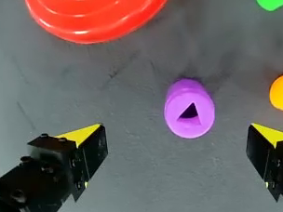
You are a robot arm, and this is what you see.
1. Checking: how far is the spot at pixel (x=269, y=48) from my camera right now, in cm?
14.5 centimeters
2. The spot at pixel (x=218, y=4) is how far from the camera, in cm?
14.5 centimeters
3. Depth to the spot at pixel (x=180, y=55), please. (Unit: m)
0.161 meters
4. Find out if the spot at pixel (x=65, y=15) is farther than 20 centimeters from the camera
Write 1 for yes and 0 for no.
0
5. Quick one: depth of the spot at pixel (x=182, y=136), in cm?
12.2 centimeters
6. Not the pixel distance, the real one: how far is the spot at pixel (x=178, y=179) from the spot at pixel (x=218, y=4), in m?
0.172 meters
